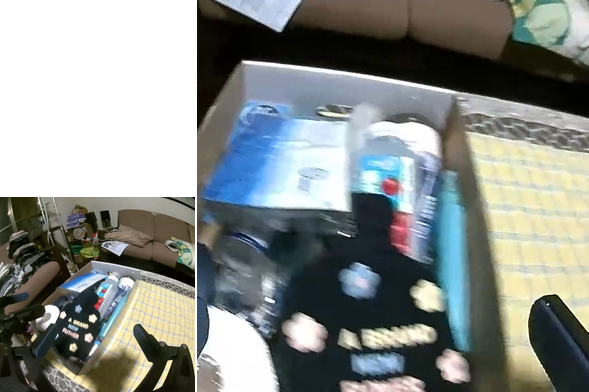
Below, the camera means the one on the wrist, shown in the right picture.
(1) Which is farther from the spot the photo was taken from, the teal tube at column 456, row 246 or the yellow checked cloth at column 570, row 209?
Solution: the yellow checked cloth
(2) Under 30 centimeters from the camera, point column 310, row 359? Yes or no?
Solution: yes
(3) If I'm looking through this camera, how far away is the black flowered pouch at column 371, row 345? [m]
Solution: 0.219 meters
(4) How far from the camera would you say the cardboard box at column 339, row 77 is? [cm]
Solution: 41.1 centimeters
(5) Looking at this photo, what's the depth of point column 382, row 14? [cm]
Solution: 96.6 centimeters
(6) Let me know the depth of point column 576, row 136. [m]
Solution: 0.652 meters
